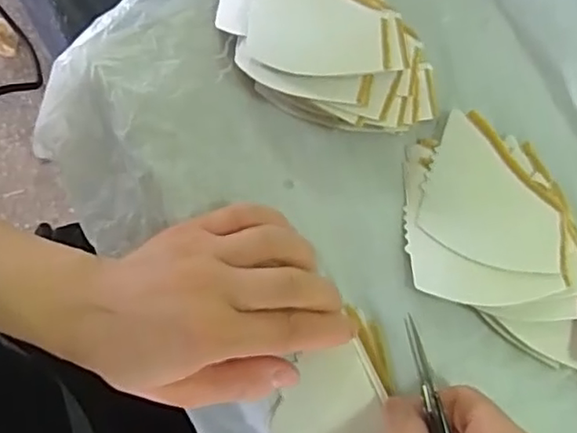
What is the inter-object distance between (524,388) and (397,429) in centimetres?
8.3

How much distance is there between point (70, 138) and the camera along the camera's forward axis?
0.366m

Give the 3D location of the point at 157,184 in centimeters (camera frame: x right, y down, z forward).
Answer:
(-7.3, -1.9, 34.5)

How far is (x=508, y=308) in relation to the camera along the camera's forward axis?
12.21 inches

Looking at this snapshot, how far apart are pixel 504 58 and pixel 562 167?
0.075m

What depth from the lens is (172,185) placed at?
0.344m

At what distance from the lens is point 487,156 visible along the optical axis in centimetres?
33.9

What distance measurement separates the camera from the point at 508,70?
36.4 centimetres

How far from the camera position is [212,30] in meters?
0.363

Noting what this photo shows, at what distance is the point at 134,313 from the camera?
0.299 metres

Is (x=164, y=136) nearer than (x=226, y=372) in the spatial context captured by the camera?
No

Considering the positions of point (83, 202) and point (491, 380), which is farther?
point (83, 202)

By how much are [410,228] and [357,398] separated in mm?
93

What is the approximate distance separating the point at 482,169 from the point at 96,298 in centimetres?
21.6

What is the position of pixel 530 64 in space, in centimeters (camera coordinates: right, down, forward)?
(14.8, -9.4, 35.9)

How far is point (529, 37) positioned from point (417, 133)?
0.094 metres

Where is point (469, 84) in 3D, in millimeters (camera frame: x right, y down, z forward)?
(114, -84, 371)

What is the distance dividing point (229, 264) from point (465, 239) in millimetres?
126

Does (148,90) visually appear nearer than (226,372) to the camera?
No

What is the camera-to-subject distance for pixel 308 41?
0.321 metres

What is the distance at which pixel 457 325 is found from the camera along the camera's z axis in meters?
0.327
